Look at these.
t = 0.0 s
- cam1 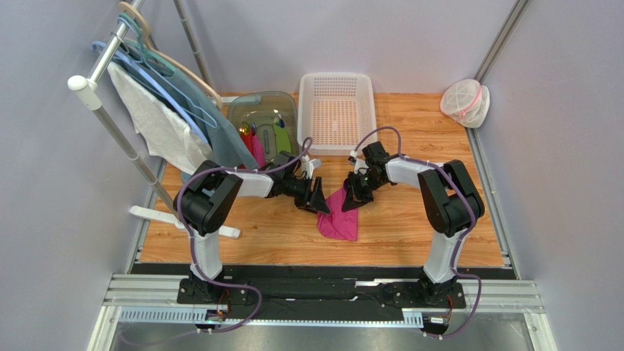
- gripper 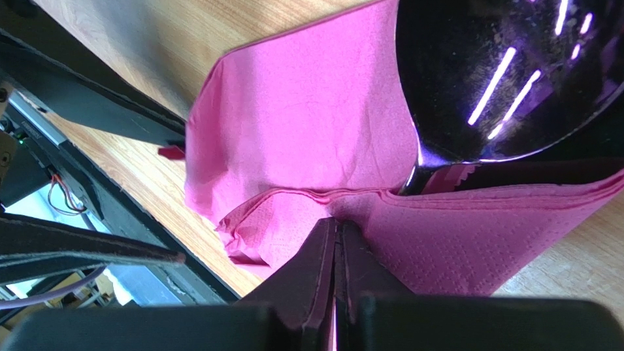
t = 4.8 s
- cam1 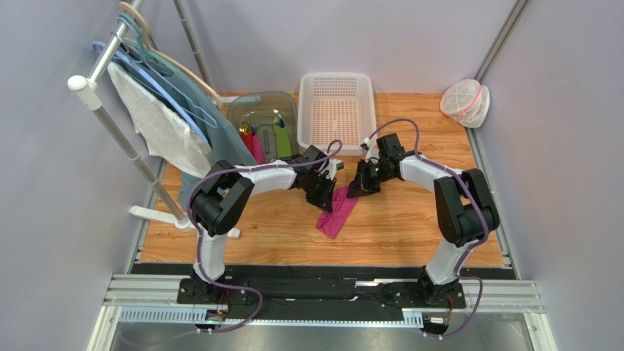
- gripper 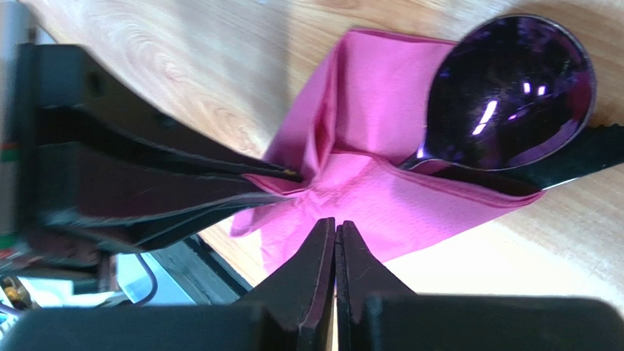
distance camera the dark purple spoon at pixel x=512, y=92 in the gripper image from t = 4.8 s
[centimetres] 11.0 centimetres
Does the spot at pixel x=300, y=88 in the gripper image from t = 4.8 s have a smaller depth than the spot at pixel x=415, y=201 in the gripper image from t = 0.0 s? nope
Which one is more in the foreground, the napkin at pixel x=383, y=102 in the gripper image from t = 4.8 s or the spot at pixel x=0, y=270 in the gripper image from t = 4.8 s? the spot at pixel x=0, y=270 in the gripper image from t = 4.8 s
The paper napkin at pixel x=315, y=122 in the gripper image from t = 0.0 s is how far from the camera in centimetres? 12.4 centimetres
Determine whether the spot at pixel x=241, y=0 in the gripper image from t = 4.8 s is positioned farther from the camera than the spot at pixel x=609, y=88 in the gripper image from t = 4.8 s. yep
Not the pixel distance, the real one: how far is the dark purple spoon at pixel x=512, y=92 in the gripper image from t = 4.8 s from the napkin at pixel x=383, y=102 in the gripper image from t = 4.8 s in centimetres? 5.1 centimetres
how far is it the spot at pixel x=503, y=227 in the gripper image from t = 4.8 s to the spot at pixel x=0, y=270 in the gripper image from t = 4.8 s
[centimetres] 15.5 centimetres
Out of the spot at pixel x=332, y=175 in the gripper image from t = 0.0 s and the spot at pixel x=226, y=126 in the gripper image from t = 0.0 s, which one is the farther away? the spot at pixel x=226, y=126 in the gripper image from t = 0.0 s
